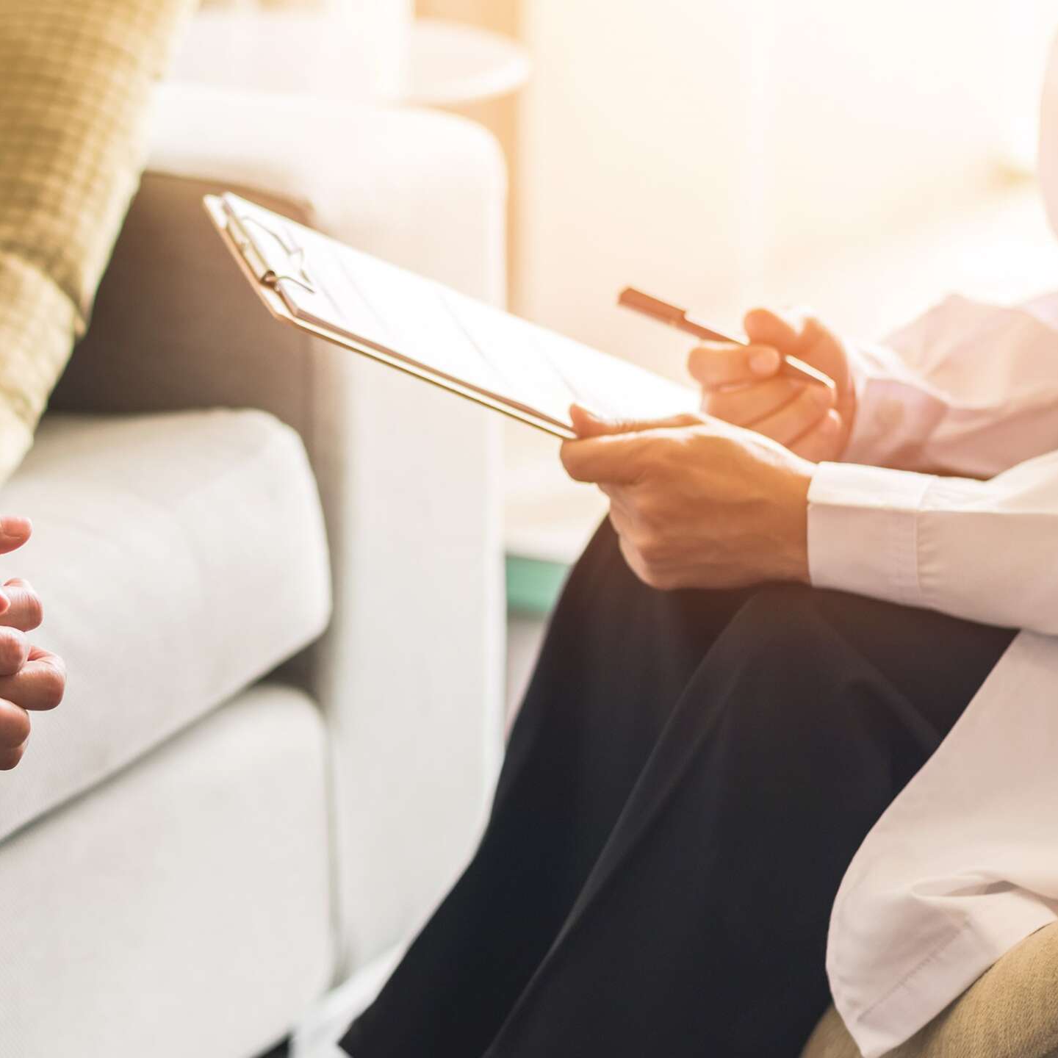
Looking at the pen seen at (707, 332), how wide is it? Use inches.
Around 0.3 inches across.
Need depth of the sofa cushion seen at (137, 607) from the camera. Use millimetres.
Somewhere near 1854 millimetres.
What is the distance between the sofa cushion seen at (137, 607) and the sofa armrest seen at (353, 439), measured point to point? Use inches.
About 11.7 inches apart.
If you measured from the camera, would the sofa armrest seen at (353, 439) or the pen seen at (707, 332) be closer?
Going with the pen.
